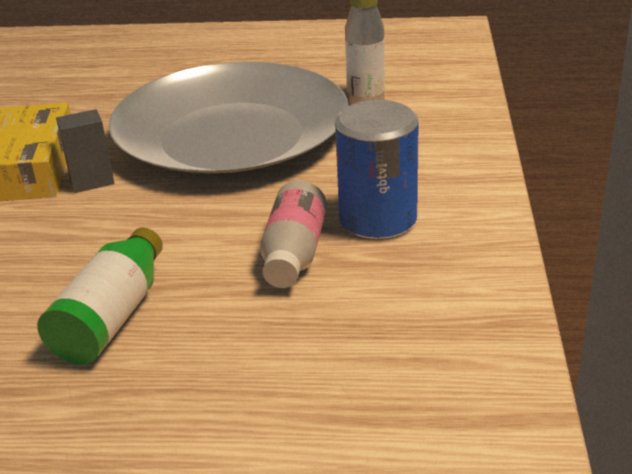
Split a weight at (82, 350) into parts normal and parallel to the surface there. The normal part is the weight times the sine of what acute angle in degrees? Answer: around 0 deg
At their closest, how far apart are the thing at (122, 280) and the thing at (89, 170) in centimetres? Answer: around 15 centimeters
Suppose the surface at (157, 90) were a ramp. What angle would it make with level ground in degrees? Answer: around 34 deg
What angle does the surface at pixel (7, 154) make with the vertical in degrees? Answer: around 90 deg
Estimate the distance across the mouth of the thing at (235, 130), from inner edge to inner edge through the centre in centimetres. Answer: around 26 centimeters
